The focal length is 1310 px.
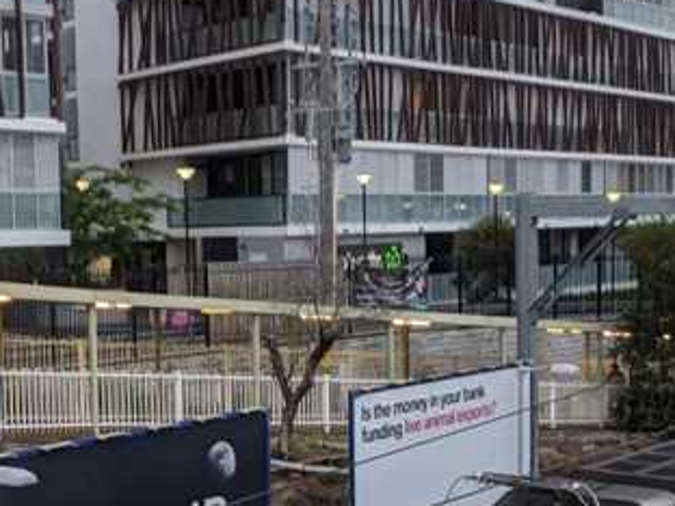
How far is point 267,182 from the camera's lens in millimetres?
47381

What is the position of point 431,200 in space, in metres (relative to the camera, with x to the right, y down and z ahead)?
(3.61, -2.03, 51.15)

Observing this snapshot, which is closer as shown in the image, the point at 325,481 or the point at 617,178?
the point at 325,481

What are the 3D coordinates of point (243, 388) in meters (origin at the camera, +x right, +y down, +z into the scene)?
(-1.61, 2.31, 22.22)

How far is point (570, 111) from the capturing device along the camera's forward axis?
5842cm

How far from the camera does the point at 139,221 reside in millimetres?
43032

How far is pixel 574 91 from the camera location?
192 ft

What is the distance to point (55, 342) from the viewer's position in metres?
20.9

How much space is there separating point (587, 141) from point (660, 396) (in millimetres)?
34530

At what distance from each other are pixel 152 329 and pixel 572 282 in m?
26.8

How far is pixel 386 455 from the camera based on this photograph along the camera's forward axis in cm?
1574

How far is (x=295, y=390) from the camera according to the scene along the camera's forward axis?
863 inches

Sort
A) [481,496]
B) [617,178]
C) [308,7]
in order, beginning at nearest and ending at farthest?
[481,496] → [308,7] → [617,178]

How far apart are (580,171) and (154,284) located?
22.1 metres

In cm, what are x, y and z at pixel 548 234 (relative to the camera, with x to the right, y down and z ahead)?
(932, -78, 5879)

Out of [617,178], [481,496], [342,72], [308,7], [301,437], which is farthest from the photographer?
[617,178]

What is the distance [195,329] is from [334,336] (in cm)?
1371

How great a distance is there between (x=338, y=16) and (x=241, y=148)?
5803 millimetres

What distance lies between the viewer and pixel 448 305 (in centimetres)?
4946

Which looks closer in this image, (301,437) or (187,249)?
(301,437)

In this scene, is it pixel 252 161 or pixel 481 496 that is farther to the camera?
pixel 252 161

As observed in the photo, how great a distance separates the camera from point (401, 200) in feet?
163

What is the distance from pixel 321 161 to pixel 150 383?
30.2 feet
